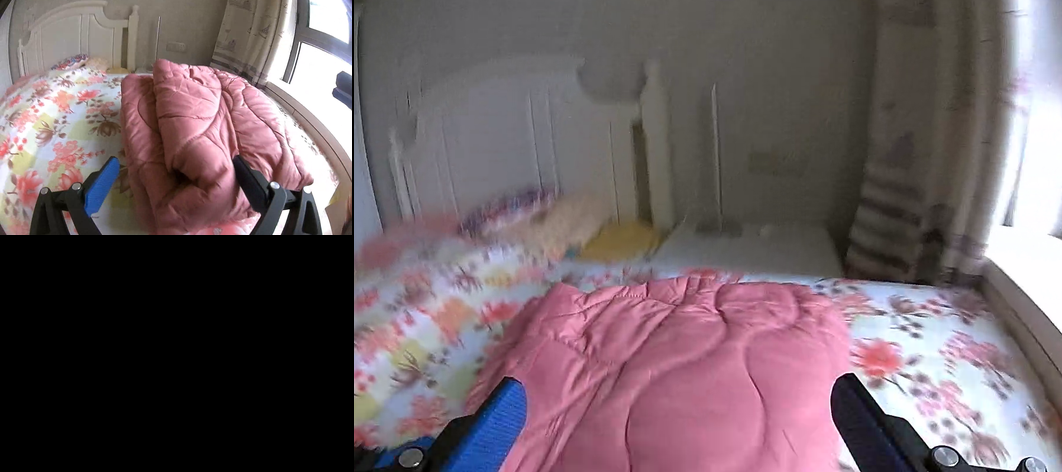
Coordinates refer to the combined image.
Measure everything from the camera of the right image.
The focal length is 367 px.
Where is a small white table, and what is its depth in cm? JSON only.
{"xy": [754, 248], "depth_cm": 102.0}
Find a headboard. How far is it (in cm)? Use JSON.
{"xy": [512, 135], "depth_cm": 126.3}
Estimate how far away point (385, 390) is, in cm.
29.8
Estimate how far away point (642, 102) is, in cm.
109.9
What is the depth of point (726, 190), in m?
1.20
